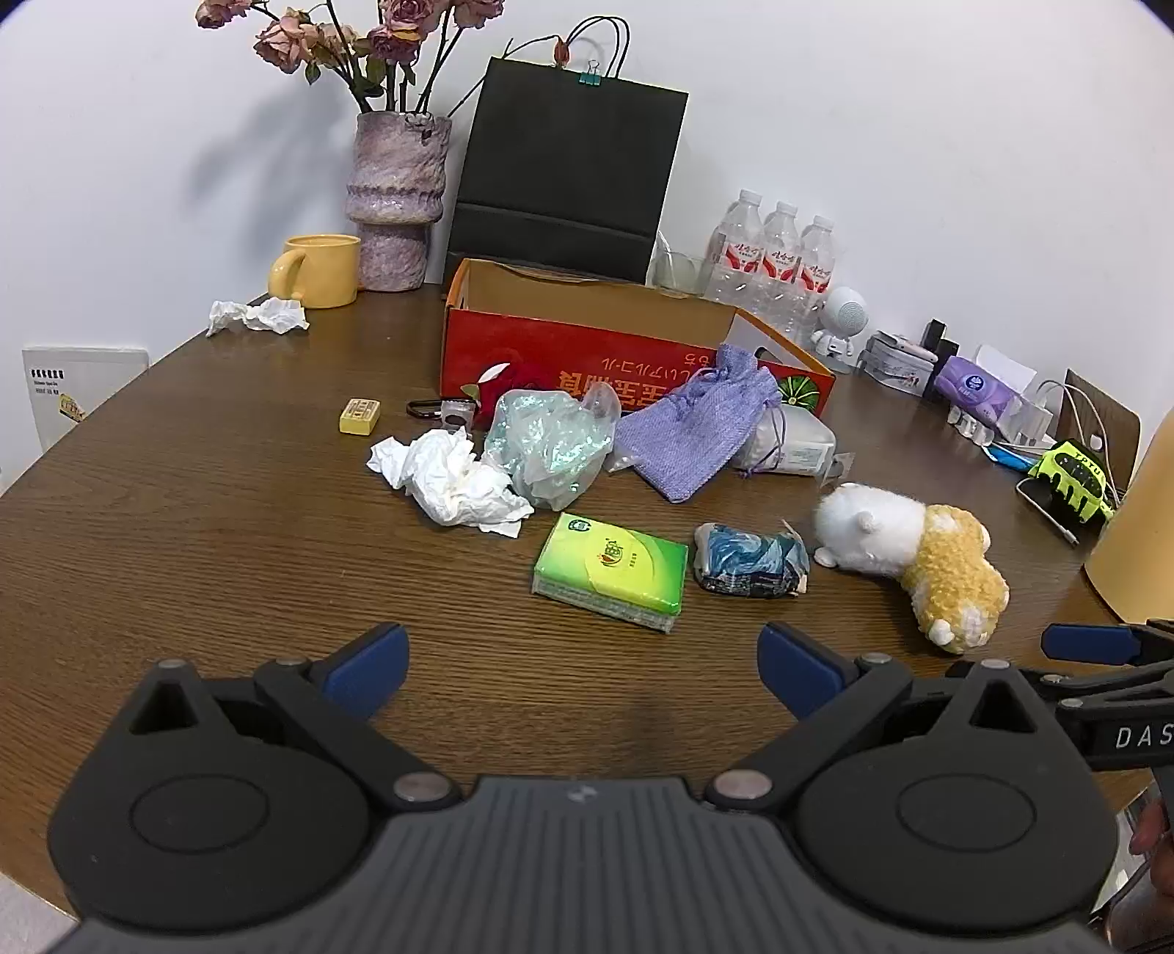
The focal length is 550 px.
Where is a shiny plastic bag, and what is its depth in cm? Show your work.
Position in the image: (547, 448)
Endpoints: (492, 425), (609, 454)
Size in the image = sqrt((609 - 492)**2 + (454 - 425)**2) = 121 px
Real size ~ 6.7 cm
Distance from the camera = focal length * real size / size in the image = 550 * 6.7 / 121 = 30.5 cm
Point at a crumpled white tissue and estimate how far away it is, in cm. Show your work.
Position in the image: (456, 478)
Endpoints: (409, 443), (518, 533)
Size in the image = sqrt((518 - 409)**2 + (533 - 443)**2) = 141 px
Real size ~ 7.4 cm
Distance from the camera = focal length * real size / size in the image = 550 * 7.4 / 141 = 28.9 cm
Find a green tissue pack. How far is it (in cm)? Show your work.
Position in the image: (611, 571)
Endpoints: (541, 549), (683, 592)
Size in the image = sqrt((683 - 541)**2 + (592 - 549)**2) = 148 px
Real size ~ 6.7 cm
Distance from the camera = focal length * real size / size in the image = 550 * 6.7 / 148 = 24.9 cm
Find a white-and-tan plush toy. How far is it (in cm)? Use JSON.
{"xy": [918, 551], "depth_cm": 28.4}
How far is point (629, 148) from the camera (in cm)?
57.8
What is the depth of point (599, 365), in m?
0.403
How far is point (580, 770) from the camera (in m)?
0.178
